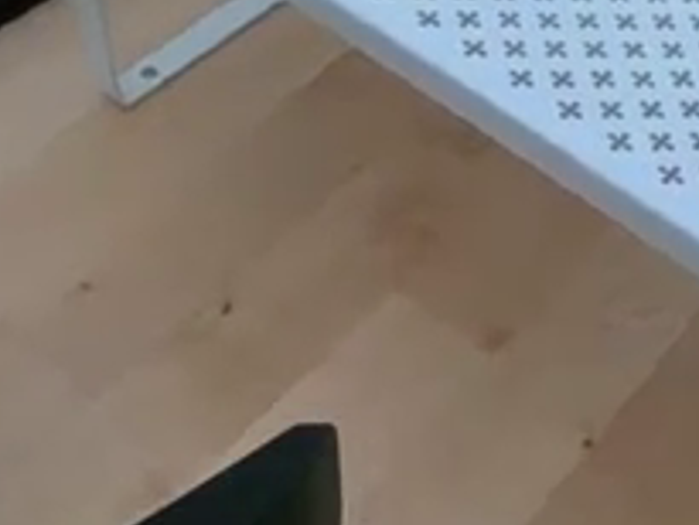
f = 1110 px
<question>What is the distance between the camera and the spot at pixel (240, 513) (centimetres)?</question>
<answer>The depth is 8.6 centimetres.</answer>
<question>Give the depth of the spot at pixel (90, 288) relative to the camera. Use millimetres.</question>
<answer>Approximately 418 millimetres.</answer>
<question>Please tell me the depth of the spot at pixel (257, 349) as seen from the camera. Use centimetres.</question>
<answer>Around 40.3 centimetres.</answer>
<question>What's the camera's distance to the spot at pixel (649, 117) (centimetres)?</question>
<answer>About 28.8 centimetres from the camera.</answer>
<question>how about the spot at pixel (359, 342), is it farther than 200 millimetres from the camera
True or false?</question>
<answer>True.</answer>
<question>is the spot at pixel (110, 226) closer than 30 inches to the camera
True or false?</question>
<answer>True.</answer>
